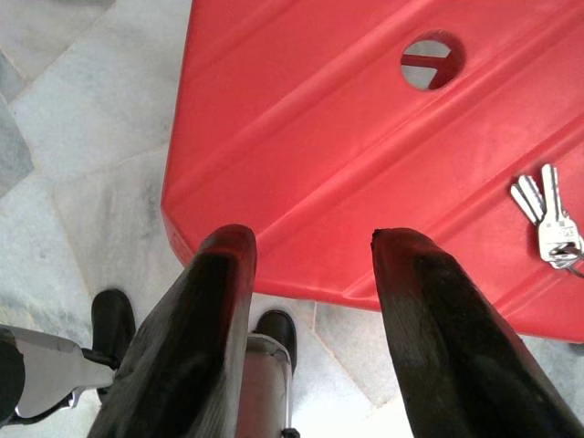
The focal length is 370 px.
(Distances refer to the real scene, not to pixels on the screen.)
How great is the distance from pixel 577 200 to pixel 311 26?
0.16 metres

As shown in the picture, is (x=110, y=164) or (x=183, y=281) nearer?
(x=183, y=281)

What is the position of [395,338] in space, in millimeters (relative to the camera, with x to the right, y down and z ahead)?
(24, 29, 85)

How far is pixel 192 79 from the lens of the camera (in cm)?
19.7

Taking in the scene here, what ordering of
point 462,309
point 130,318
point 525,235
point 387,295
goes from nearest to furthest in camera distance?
1. point 462,309
2. point 387,295
3. point 525,235
4. point 130,318

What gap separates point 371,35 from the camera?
0.624ft

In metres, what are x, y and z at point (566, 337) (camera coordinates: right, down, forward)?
(0.137, 0.061, 0.181)

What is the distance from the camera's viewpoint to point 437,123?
187 mm

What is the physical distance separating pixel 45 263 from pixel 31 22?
0.44 m

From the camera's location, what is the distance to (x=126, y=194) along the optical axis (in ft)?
2.12

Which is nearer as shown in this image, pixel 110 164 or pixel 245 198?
pixel 245 198

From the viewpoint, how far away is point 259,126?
0.19 metres

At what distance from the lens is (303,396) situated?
61.3 centimetres

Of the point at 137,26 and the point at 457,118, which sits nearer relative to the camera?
the point at 457,118

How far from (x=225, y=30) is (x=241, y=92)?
35 millimetres

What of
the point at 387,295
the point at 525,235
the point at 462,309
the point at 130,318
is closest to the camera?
the point at 462,309

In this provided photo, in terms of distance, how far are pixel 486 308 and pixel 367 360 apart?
59.9 centimetres

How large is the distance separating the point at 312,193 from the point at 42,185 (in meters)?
0.66

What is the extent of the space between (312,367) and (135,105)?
549 mm

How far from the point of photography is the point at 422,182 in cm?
18.5

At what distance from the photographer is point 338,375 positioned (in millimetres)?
610

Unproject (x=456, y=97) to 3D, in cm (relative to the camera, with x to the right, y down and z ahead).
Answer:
(8.5, -5.9, 18.6)

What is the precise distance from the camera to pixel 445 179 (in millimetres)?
185
